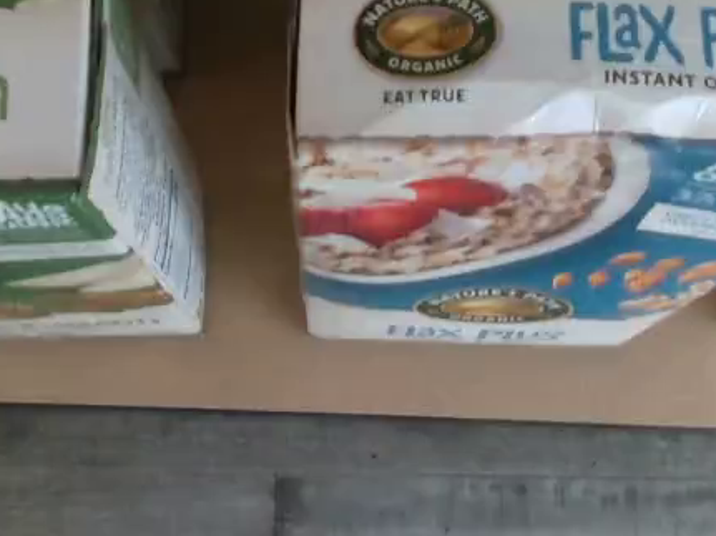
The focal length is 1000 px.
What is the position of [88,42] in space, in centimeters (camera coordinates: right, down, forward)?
(-5.7, -4.8, 21.2)

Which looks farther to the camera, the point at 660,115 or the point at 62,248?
the point at 62,248

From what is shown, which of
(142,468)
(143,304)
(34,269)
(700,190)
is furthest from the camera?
(142,468)

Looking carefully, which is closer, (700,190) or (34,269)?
(700,190)

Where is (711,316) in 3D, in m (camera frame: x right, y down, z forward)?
(0.141, 0.019, 0.410)

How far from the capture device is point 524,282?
0.300 m

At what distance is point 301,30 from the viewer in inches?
8.30

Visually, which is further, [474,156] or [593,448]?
[593,448]

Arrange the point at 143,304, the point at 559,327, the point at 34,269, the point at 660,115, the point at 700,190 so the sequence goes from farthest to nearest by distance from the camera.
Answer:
the point at 559,327 → the point at 143,304 → the point at 34,269 → the point at 700,190 → the point at 660,115

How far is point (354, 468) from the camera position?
470 millimetres

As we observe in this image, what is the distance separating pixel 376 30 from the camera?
21.0 cm

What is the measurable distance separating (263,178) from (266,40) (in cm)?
6.1

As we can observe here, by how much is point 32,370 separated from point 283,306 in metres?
0.104

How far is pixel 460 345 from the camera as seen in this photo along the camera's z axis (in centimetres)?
40.3

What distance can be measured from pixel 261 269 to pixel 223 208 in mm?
30

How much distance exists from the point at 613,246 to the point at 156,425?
0.274m

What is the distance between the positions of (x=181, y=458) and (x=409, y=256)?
0.236 meters

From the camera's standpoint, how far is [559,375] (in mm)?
404

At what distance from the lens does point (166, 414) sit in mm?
473

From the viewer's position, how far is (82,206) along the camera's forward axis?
0.681ft

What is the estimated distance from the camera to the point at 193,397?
1.307 feet

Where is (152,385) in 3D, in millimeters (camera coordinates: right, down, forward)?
(-83, 47, 399)

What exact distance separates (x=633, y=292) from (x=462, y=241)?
0.211ft
